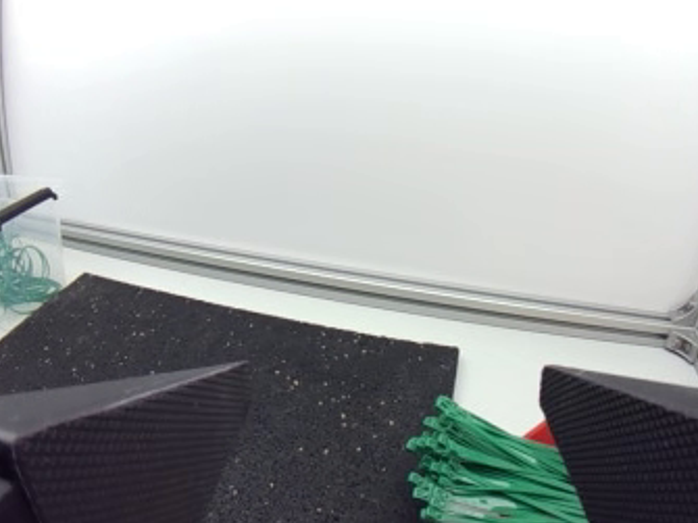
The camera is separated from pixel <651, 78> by 47.6 centimeters.
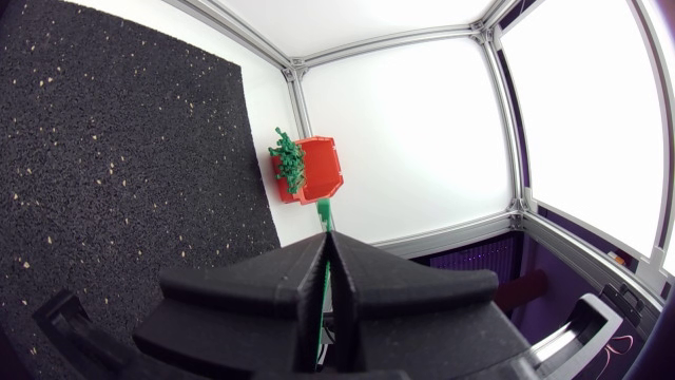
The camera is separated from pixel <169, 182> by 24.3 centimeters.
